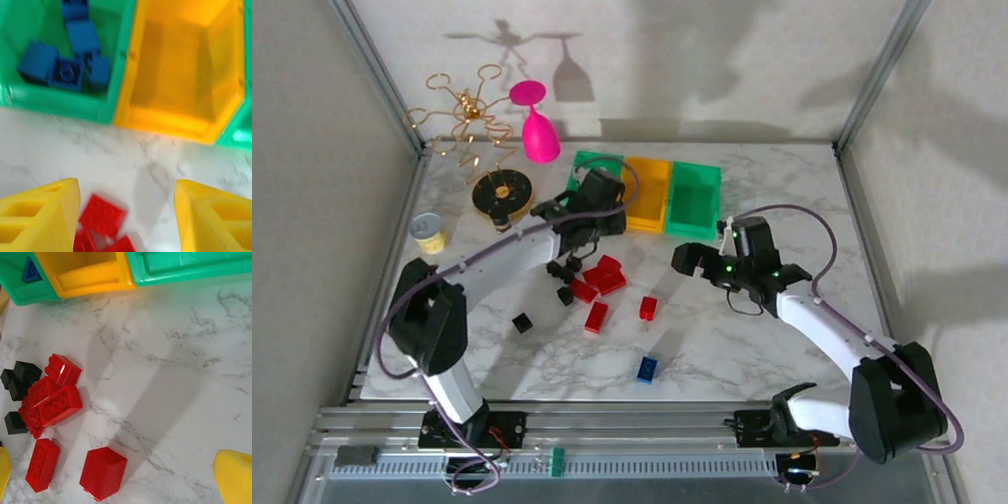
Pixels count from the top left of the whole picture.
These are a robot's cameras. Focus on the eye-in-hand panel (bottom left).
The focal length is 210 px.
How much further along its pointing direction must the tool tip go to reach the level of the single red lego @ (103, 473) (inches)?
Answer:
approx. 2.9 inches
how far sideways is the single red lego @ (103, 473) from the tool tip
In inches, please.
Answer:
0.3 inches left
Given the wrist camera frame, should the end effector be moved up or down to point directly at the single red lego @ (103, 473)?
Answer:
down
